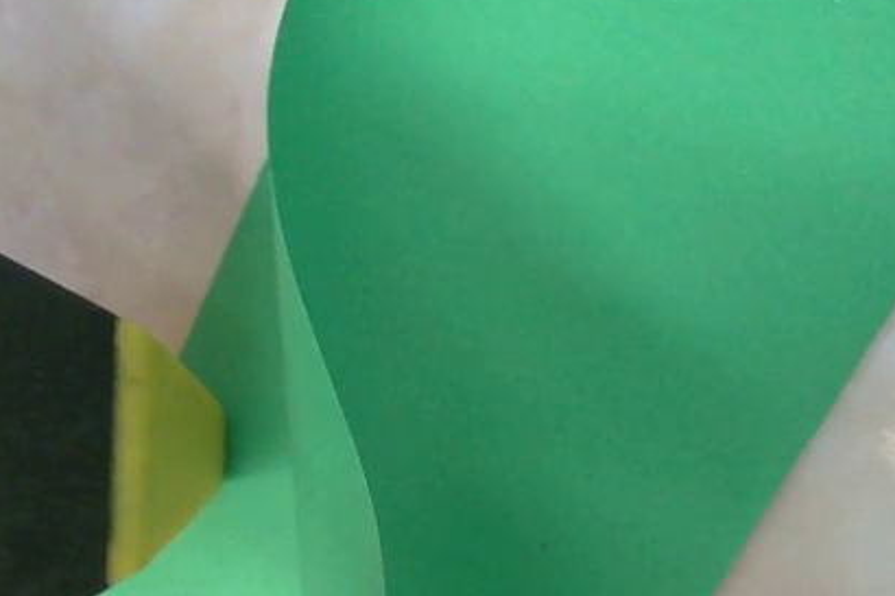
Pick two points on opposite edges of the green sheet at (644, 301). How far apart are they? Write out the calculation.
True span ≈ 9.1 cm
Opposite edges: (272, 182), (853, 368)
Apparent span = √((853 − 272)² + (368 − 182)²) = 610 px
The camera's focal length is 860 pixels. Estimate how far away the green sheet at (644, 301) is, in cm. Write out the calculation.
Distance = focal length × true span ÷ apparent span = 860 × 9.1 ÷ 610 = 12.8 cm
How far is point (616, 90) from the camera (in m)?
0.122
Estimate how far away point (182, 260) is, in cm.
15.0
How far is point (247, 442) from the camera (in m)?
0.146
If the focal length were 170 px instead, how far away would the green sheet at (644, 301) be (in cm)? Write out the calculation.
Distance = focal length × true span ÷ apparent span = 170 × 9.1 ÷ 610 = 2.5 cm
